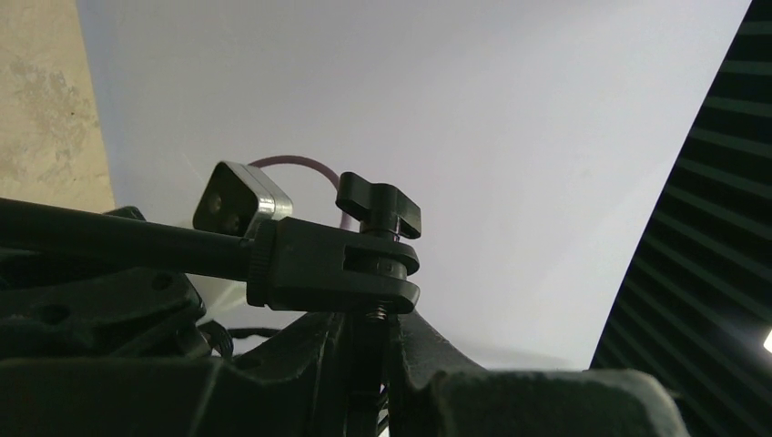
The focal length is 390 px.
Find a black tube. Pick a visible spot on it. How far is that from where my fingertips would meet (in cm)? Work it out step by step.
Where the fingertips would meet: pixel (370, 286), depth ≈ 14.8 cm
Black tube: pixel (41, 228), depth ≈ 8.6 cm
Ahead = object depth - fingertip depth = 8.6 - 14.8 = -6.2 cm
Right of the fingertips ≈ -7.0 cm
Down from the fingertips ≈ -2.3 cm
Distance = sqrt(ahead^2 + right^2 + down^2) = sqrt((-6.2)^2 + (-7.0)^2 + (-2.3)^2) = 9.6 cm
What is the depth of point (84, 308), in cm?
14.2
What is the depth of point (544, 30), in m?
0.569
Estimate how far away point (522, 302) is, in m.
0.777
